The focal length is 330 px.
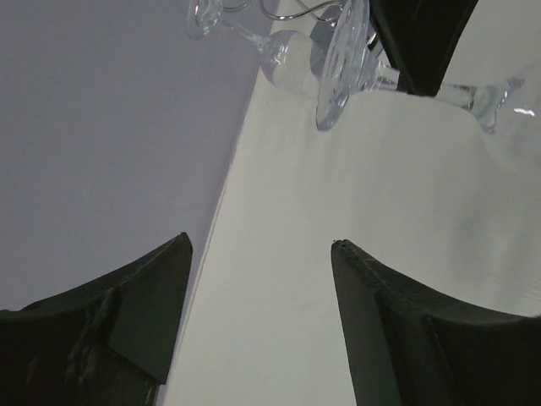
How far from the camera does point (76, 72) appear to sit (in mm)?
482

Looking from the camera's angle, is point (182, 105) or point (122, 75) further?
point (182, 105)

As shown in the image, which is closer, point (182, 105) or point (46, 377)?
point (46, 377)

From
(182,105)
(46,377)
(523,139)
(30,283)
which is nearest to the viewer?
(46,377)

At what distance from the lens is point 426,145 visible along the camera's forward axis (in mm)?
387

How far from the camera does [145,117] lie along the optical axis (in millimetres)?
559

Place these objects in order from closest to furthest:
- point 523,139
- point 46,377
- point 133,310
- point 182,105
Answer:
1. point 46,377
2. point 133,310
3. point 523,139
4. point 182,105

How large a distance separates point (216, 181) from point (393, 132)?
0.368 metres

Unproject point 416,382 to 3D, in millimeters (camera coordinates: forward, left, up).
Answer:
(67, -30, -36)

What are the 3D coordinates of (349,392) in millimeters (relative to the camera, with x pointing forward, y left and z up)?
(386, -90, -218)

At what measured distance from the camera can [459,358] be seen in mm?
53

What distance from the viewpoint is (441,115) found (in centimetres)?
38.2

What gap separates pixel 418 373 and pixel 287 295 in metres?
0.432

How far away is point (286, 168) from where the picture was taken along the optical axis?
1.802ft

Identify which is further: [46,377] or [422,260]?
[422,260]

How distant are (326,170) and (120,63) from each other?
1.197 ft

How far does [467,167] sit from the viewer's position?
1.147 feet

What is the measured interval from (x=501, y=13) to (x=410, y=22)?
298 millimetres

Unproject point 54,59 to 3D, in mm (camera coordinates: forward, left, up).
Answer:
(462, 308, 208)

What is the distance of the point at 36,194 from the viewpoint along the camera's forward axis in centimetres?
47.6

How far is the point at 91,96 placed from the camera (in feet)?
1.641

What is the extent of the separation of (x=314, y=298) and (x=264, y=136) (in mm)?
310

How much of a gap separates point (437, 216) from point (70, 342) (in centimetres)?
36.6
